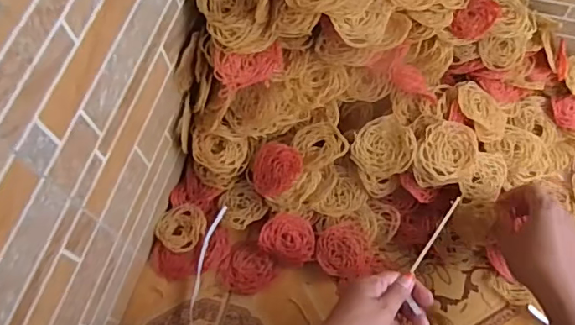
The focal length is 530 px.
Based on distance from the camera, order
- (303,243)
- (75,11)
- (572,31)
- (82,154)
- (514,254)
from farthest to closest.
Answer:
(572,31), (303,243), (514,254), (82,154), (75,11)

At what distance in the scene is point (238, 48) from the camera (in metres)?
0.510

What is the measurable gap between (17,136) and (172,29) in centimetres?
21.7

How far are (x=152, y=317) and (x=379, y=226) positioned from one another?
10.47 inches

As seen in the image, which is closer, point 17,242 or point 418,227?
point 17,242

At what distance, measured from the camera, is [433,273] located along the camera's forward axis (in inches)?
22.84

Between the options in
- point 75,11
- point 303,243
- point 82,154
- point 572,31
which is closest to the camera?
point 75,11

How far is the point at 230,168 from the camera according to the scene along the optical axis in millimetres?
587

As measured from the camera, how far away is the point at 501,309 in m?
0.565

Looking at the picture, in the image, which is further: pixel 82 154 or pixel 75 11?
pixel 82 154

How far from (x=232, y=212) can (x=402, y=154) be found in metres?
0.201

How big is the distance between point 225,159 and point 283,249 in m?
0.117

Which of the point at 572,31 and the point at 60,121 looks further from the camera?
the point at 572,31

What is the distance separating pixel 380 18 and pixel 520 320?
352mm

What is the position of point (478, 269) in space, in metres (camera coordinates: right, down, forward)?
(0.212, 0.118, 0.581)

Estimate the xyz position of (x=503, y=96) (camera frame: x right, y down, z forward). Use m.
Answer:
(0.256, -0.077, 0.612)

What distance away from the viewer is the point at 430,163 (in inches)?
21.56

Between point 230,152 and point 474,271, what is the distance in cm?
30.2

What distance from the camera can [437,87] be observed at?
0.591m

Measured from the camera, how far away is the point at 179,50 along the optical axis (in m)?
0.544

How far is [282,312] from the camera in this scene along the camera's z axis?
57.7 centimetres

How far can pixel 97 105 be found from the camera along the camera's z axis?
0.424 m

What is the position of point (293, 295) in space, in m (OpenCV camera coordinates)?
(0.007, 0.145, 0.586)
